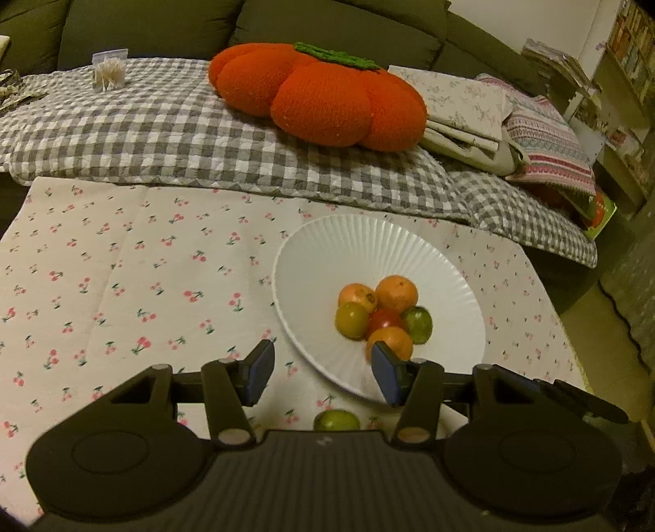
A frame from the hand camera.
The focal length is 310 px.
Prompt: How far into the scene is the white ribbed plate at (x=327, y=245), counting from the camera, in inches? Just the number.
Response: 12.1

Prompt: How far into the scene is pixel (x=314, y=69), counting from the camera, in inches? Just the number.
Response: 13.2

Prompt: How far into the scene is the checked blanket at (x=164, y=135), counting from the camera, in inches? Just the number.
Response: 12.6

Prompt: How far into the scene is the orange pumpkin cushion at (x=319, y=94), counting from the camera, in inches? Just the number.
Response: 12.8

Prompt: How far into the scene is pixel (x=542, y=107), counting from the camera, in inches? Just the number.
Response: 23.7

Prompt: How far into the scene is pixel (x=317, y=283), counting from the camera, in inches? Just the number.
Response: 11.0

